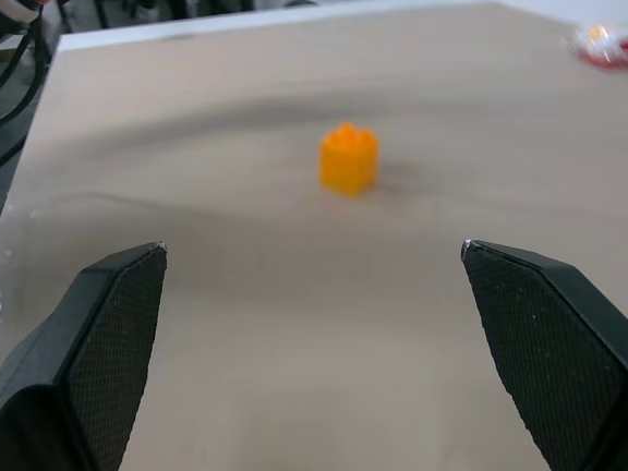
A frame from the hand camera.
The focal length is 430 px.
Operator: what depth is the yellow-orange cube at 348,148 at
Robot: 29.6 centimetres.
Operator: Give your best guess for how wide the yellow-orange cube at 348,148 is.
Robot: 4.1 centimetres.
